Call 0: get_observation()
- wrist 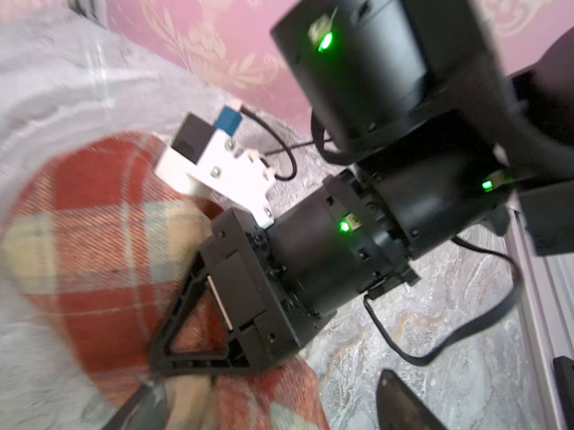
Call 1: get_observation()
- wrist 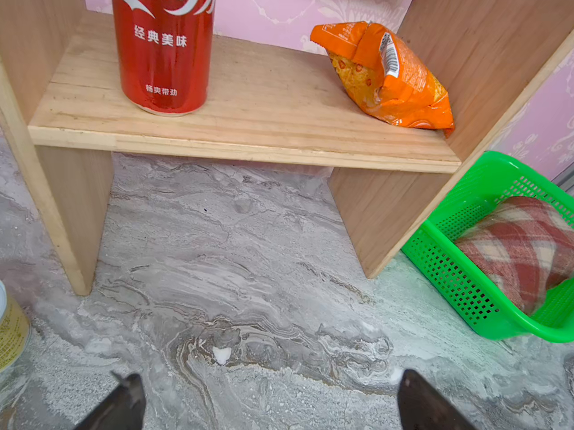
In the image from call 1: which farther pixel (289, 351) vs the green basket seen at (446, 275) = green basket seen at (446, 275)
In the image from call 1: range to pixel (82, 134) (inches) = 8
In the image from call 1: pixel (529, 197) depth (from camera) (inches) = 24
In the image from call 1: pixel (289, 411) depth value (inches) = 13
